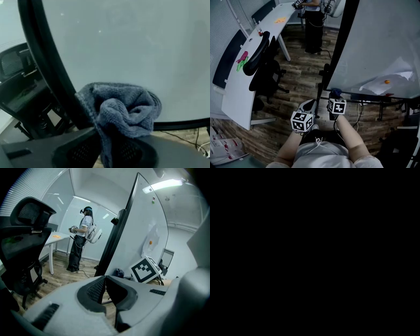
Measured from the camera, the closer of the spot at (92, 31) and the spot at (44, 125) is the spot at (92, 31).
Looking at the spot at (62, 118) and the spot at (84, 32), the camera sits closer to the spot at (84, 32).
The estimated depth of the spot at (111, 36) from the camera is 6.8 cm.
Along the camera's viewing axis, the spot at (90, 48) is 7.9 cm out.
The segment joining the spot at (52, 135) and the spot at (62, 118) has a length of 20.6 cm.
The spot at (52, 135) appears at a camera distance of 62.4 cm.
